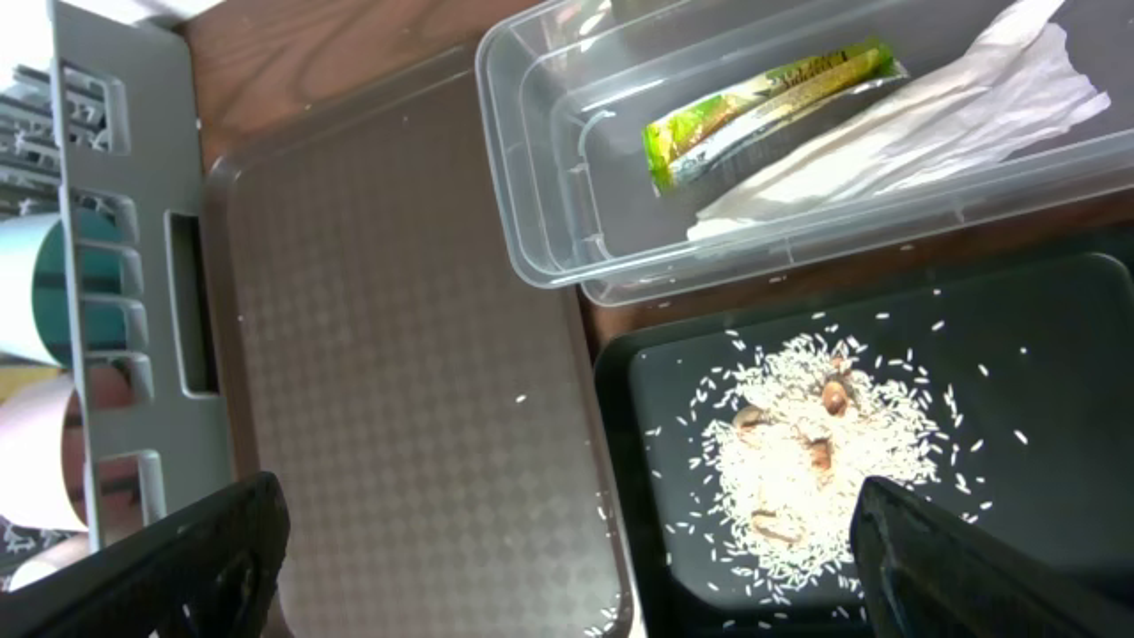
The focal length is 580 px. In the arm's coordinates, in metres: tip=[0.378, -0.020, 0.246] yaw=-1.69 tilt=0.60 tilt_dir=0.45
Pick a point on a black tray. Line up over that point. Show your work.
Black tray: at (1040, 300)
Going straight down, the gripper lands at: (713, 405)
Gap right in the picture: about 0.157 m
Gap up in the picture: about 0.057 m
Picture right, in the arm's axes = (cos(yaw), sin(yaw)) = (cos(-1.69), sin(-1.69)) = (-0.119, -0.993)
Picture up, in the arm's axes = (-sin(yaw), cos(yaw)) = (0.993, -0.119)
Move = gap right * picture right + gap up * picture up = 0.157 * (-0.119, -0.993) + 0.057 * (0.993, -0.119) = (0.038, -0.163) m
Target = tip + move = (0.378, -0.020) + (0.038, -0.163) = (0.416, -0.183) m
Distance to move = sqrt(0.038^2 + (-0.163)^2) = 0.167 m
Lined up before moving (within 0.02 m)? 0.167 >= 0.02, so no
